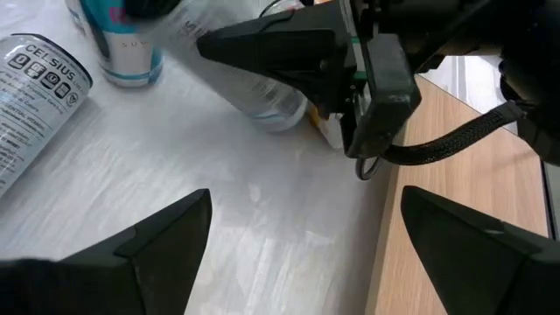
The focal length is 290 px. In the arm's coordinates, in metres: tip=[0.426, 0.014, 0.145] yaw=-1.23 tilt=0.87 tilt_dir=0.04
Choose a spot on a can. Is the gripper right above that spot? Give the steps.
Can: at (173, 21)
Spot straight below the gripper: (232, 253)
Offset right in the picture ≈ -0.064 m
Offset up in the picture ≈ 0.102 m
Picture right, in the arm's axes = (cos(yaw), sin(yaw)) = (cos(-1.23), sin(-1.23)) = (0.334, -0.942)
Picture up, in the arm's axes = (-sin(yaw), cos(yaw)) = (0.942, 0.334)
Move = offset right × picture right + offset up × picture up = -0.064 × (0.334, -0.942) + 0.102 × (0.942, 0.334) = (0.075, 0.094) m
Target = tip + move = (0.426, 0.014) + (0.075, 0.094) = (0.501, 0.108) m
Length of the move = √(0.075² + 0.094²) = 0.120 m
Lined up (within 0.02 m)? 0.120 ≥ 0.02, so no
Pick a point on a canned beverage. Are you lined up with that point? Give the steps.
Canned beverage: at (45, 80)
Spot straight below the gripper: (232, 253)
Offset right in the picture ≈ -0.140 m
Offset up in the picture ≈ 0.091 m
Picture right, in the arm's axes = (cos(yaw), sin(yaw)) = (cos(-1.23), sin(-1.23)) = (0.334, -0.942)
Picture up, in the arm's axes = (-sin(yaw), cos(yaw)) = (0.942, 0.334)
Move = offset right × picture right + offset up × picture up = -0.140 × (0.334, -0.942) + 0.091 × (0.942, 0.334) = (0.039, 0.162) m
Target = tip + move = (0.426, 0.014) + (0.039, 0.162) = (0.465, 0.176) m
Length of the move = √(0.039² + 0.162²) = 0.167 m
Lined up (within 0.02 m)? 0.167 ≥ 0.02, so no
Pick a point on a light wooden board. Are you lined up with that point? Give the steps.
Light wooden board: at (488, 178)
Spot straight below the gripper: (232, 253)
Offset right in the picture ≈ 0.264 m
Offset up in the picture ≈ 0.083 m
Picture right, in the arm's axes = (cos(yaw), sin(yaw)) = (cos(-1.23), sin(-1.23)) = (0.334, -0.942)
Picture up, in the arm's axes = (-sin(yaw), cos(yaw)) = (0.942, 0.334)
Move = offset right × picture right + offset up × picture up = 0.264 × (0.334, -0.942) + 0.083 × (0.942, 0.334) = (0.166, -0.221) m
Target = tip + move = (0.426, 0.014) + (0.166, -0.221) = (0.592, -0.207) m
Length of the move = √(0.166² + (-0.221)²) = 0.276 m
Lined up (within 0.02 m)? 0.276 ≥ 0.02, so no
